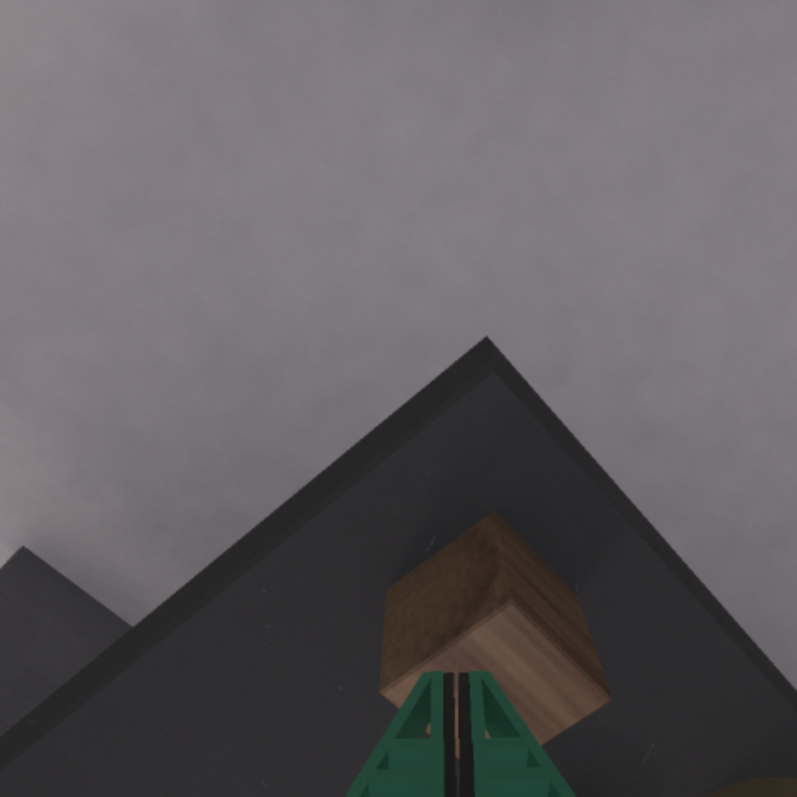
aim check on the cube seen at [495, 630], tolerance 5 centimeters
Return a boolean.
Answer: true
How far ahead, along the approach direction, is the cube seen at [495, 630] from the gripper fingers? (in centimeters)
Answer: about 4.1 centimeters
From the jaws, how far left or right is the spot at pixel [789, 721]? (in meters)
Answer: right 0.127 meters
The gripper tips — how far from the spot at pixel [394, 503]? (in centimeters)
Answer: about 8.9 centimeters
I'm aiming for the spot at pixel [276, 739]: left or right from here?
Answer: left
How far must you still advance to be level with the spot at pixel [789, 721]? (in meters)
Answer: about 0.088 meters
